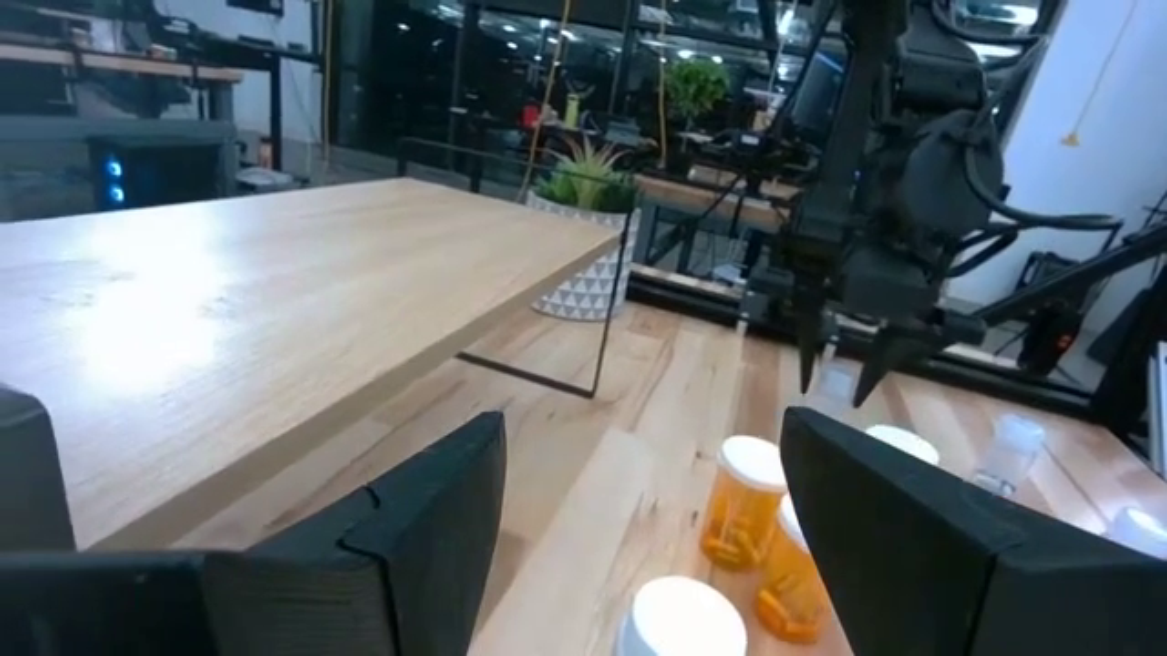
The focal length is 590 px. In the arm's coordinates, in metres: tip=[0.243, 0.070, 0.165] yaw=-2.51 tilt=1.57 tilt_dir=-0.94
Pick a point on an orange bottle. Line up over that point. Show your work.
Orange bottle: pixel (748, 492)
Spot straight below the gripper: (608, 579)
Offset right in the image ≈ 0.099 m
Offset up in the image ≈ 0.176 m
Image right, in the arm's axes = (cos(yaw), sin(yaw)) = (cos(-2.51), sin(-2.51)) = (-0.807, -0.590)
Image up, in the arm's axes = (-sin(yaw), cos(yaw)) = (0.590, -0.807)
Move = offset right × image right + offset up × image up = 0.099 × (-0.807, -0.590) + 0.176 × (0.590, -0.807) = (0.024, -0.200) m
Goal = tip + move = (0.243, 0.070) + (0.024, -0.200) = (0.267, -0.130) m
Distance to move = √(0.024² + (-0.200)²) = 0.201 m
Already lined up (within 0.02 m)? 0.201 ≥ 0.02, so no
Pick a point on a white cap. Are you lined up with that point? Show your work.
White cap: pixel (682, 620)
Spot straight below the gripper: (608, 579)
Offset right in the image ≈ 0.039 m
Offset up in the image ≈ 0.055 m, ignoring height (the point only appears below the landing spot because of the viewpoint)
Image right, in the arm's axes = (cos(yaw), sin(yaw)) = (cos(-2.51), sin(-2.51)) = (-0.807, -0.590)
Image up, in the arm's axes = (-sin(yaw), cos(yaw)) = (0.590, -0.807)
Move = offset right × image right + offset up × image up = 0.039 × (-0.807, -0.590) + 0.055 × (0.590, -0.807) = (0.001, -0.067) m
Goal = tip + move = (0.243, 0.070) + (0.001, -0.067) = (0.244, 0.003) m
Distance to move = √(0.001² + (-0.067)²) = 0.067 m
Lined up (within 0.02 m)? 0.067 ≥ 0.02, so no
